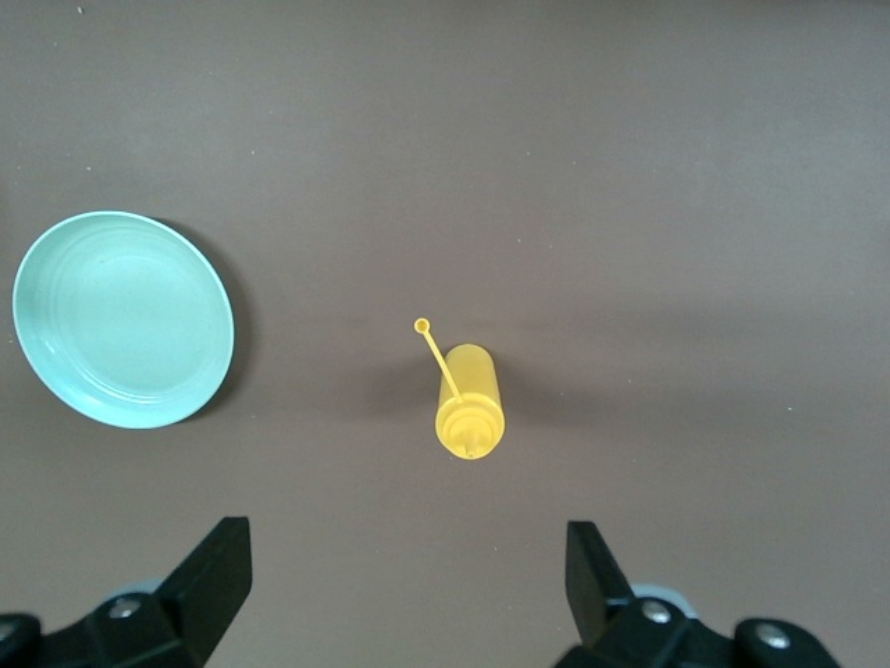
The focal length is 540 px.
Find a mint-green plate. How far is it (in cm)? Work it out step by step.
Pixel: (121, 312)
Edges: (41, 236), (205, 401)
Span in the image = √((205 − 41)² + (401 − 236)²) = 233 px
Real span ≈ 19.7 cm
Depth = focal length × real span / span in the image = 540 × 19.7 / 233 = 45.7 cm
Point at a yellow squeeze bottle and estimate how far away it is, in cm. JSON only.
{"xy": [470, 423], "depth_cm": 35.5}
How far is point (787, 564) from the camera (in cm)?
54.1
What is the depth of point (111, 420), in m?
0.501
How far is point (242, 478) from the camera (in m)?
0.537
